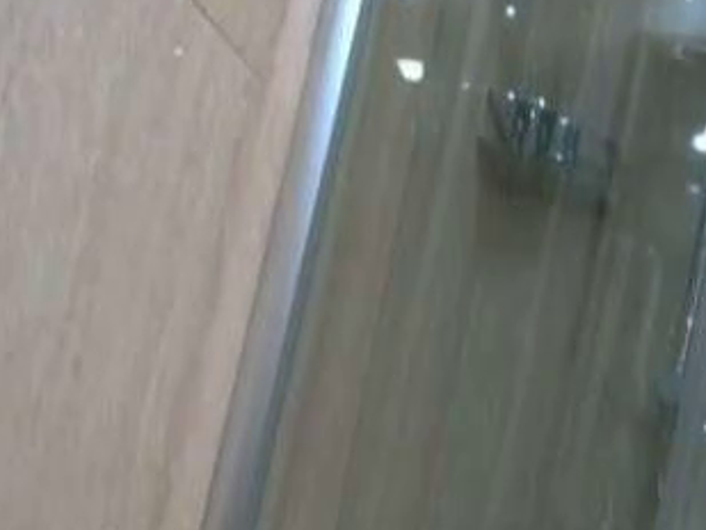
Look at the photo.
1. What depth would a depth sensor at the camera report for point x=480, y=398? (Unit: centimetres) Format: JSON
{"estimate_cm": 65.0}
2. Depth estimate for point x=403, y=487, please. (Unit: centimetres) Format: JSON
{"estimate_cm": 65.7}
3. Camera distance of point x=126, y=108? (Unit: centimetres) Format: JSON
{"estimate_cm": 50.9}
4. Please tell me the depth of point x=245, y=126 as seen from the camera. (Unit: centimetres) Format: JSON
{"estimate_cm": 64.9}
